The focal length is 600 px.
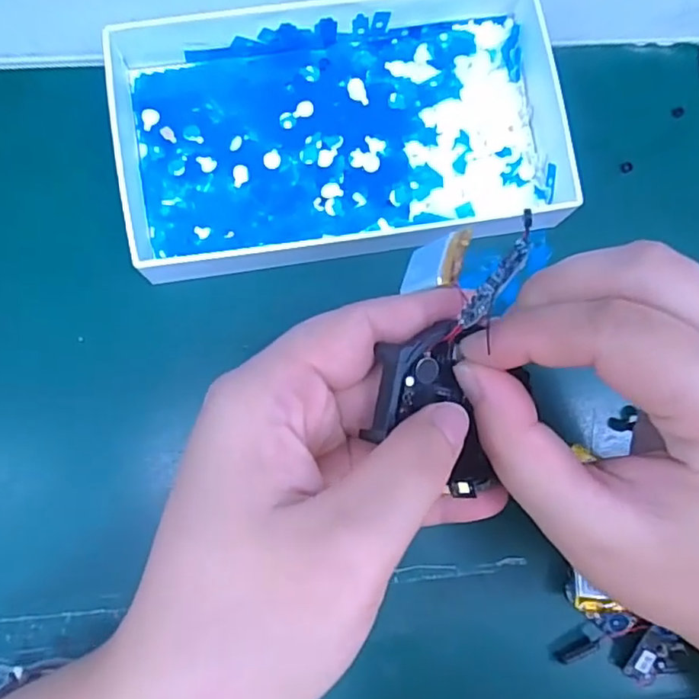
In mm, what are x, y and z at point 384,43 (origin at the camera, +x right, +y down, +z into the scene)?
(15, -133, 262)

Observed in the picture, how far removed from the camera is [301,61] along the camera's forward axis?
0.846 feet

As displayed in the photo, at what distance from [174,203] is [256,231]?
3.6 centimetres

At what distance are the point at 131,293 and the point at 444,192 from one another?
0.533 m

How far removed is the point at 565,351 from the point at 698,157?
0.185 metres

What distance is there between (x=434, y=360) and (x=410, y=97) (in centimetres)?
13.9

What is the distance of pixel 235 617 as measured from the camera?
0.422 feet

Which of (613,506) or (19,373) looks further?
(19,373)

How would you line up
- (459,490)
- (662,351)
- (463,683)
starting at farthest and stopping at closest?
(463,683) → (459,490) → (662,351)

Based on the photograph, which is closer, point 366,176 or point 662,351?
point 662,351

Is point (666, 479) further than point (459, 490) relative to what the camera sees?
No

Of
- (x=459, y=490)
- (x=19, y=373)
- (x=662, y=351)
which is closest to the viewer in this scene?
(x=662, y=351)

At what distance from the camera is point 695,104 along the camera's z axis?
0.278 metres

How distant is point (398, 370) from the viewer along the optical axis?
0.164 metres

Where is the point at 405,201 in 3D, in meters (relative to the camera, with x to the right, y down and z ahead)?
(0.024, -0.062, 0.251)

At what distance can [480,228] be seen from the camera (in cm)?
25.4

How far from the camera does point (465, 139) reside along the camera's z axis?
25.5 cm

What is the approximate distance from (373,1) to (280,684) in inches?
9.86

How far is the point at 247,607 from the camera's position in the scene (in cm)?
12.9

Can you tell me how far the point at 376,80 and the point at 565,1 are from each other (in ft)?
0.325

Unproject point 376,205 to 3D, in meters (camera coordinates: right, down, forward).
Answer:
(0.011, -0.061, 0.252)

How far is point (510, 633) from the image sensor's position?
239 millimetres

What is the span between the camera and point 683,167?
0.898 ft
